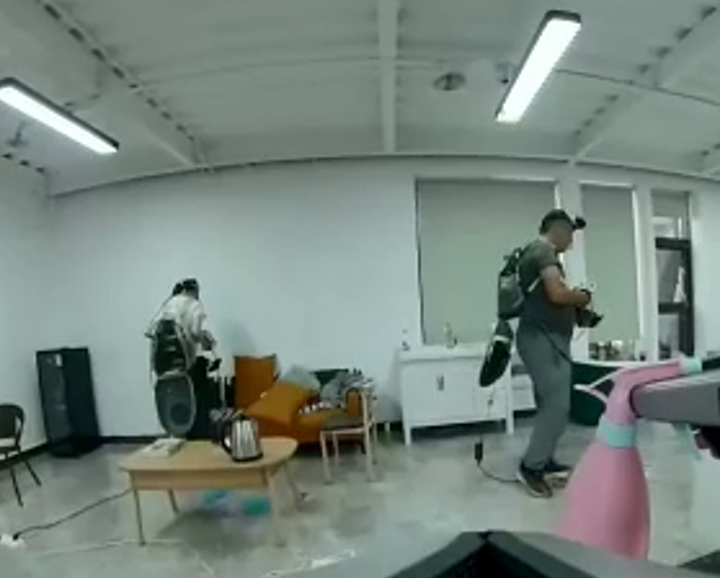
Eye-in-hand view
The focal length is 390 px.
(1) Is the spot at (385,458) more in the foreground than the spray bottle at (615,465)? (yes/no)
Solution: No.
